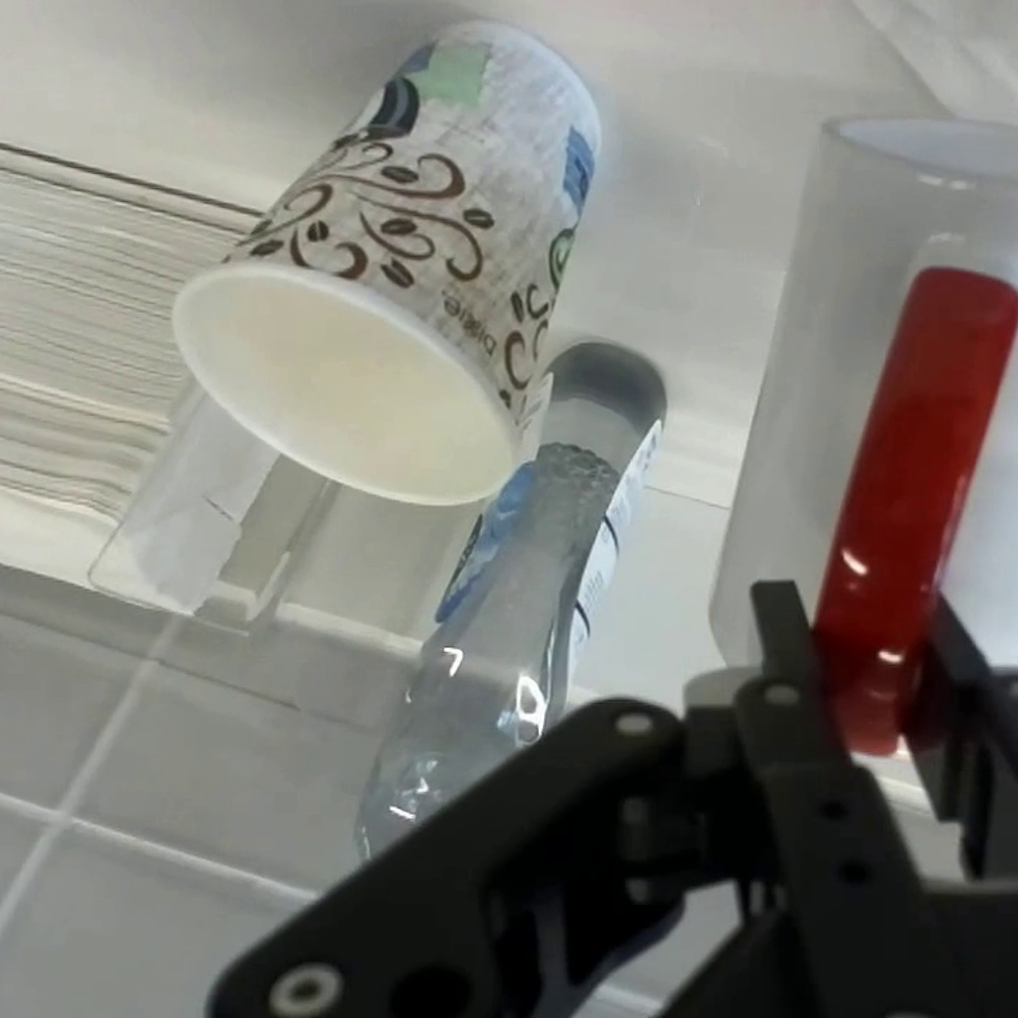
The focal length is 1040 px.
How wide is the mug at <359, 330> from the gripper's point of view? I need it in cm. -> Close to 7.4 cm.
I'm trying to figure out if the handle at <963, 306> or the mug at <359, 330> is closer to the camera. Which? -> The handle, it seems.
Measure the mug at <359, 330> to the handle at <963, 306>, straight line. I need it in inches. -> Best guess: 5.6 in.
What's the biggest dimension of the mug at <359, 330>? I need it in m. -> 0.129 m.
